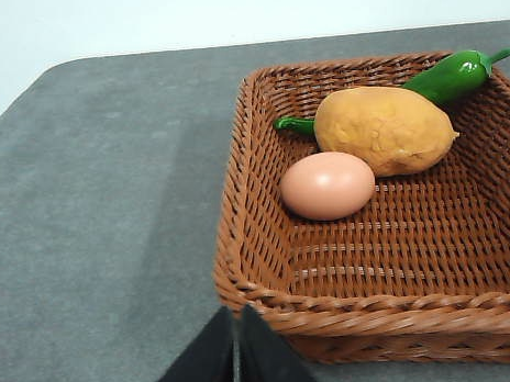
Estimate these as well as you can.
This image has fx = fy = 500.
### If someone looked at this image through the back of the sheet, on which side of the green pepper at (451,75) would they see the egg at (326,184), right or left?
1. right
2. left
1

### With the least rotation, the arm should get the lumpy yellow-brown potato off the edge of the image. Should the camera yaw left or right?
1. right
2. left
2

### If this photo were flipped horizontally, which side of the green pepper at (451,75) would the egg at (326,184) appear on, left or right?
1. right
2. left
1

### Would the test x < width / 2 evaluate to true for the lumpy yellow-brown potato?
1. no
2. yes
1

